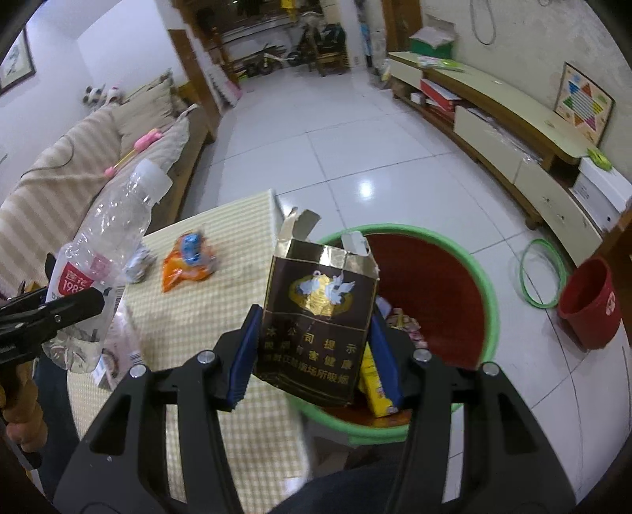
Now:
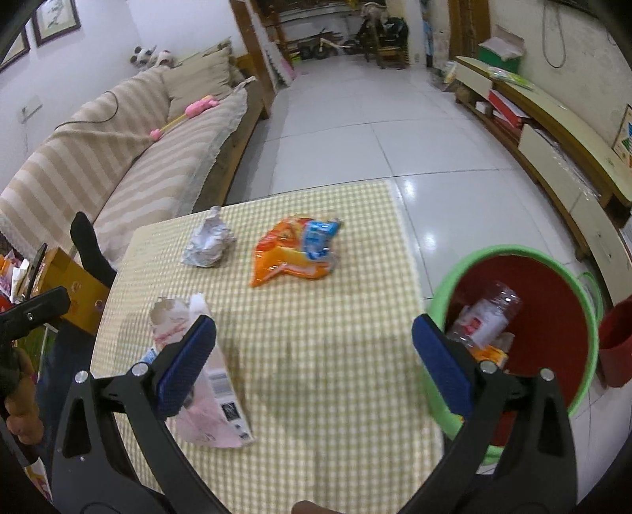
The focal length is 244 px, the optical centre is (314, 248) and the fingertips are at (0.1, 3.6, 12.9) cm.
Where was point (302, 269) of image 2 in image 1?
[188, 273]
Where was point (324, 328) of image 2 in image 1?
[205, 317]
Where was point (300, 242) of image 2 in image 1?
[181, 252]
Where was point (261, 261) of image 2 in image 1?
[165, 271]
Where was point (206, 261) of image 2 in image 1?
[134, 277]
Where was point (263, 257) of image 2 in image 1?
[165, 268]
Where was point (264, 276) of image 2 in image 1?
[168, 282]
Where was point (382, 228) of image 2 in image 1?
[258, 231]
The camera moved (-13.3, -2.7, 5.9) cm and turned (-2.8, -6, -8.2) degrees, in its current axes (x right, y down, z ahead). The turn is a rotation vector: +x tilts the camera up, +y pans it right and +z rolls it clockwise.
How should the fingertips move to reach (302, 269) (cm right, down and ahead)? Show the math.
Same point in image 1: (188, 273)
Lens distortion: too large to triangulate
Depth ≈ 27.4 cm
Right of the camera = (x − centre x) × depth / focal length = (302 − 314) × 27.4 / 244 = -1.3 cm
Down from the camera = (y − centre y) × depth / focal length = (269 − 248) × 27.4 / 244 = 2.4 cm
Offset = (right, down, depth) − fingertips = (-1.3, 2.4, 27.4) − (0.1, 3.6, 12.9) = (-1.4, -1.2, 14.5) cm
Would closing now pinch that exact spot? no
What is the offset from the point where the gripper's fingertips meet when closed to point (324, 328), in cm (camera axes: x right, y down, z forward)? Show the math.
Same point in image 1: (205, 317)
Lens distortion: too large to triangulate
Depth ≈ 24.9 cm
Right of the camera ≈ 1.0 cm
Down from the camera ≈ 8.5 cm
Offset = (right, down, depth) − fingertips = (1.0, 8.5, 24.9) − (0.1, 3.6, 12.9) = (0.9, 4.9, 12.0) cm
Would closing now pinch that exact spot? no
